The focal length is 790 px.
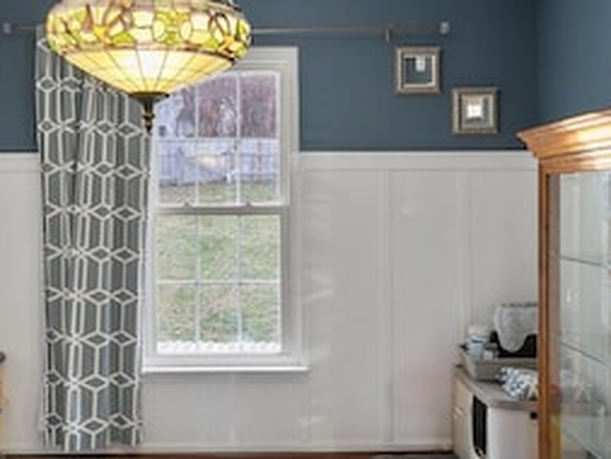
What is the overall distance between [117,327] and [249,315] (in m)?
0.73

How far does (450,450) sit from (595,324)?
1.66 meters

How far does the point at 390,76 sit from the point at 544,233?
1569mm

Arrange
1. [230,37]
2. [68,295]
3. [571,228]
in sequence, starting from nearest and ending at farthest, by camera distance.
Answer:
[230,37] → [571,228] → [68,295]

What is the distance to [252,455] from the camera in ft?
13.8

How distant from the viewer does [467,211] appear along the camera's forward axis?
439 centimetres

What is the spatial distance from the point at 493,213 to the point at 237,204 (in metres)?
1.39

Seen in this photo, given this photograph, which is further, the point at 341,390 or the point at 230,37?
the point at 341,390

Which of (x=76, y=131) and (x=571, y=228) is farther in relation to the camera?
(x=76, y=131)

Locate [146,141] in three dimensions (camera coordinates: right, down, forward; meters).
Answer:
(-0.85, -0.47, 4.08)

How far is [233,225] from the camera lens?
4.28 meters

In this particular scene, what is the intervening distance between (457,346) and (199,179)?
5.44 ft

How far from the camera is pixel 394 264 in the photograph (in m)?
4.33

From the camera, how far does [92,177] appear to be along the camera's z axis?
403 centimetres

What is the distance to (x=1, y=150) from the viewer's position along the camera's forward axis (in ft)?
13.5

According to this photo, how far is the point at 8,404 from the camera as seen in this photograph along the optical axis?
4.09m

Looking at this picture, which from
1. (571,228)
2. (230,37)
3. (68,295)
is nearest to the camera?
(230,37)

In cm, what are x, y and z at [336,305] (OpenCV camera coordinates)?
(16, 41, 429)

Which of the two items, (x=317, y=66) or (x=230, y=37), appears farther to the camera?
(x=317, y=66)

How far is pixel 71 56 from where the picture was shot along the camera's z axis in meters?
2.09

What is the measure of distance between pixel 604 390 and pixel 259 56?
2420 mm

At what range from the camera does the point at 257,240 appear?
4290mm

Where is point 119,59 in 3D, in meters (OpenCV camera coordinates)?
(-0.50, -0.45, 2.05)
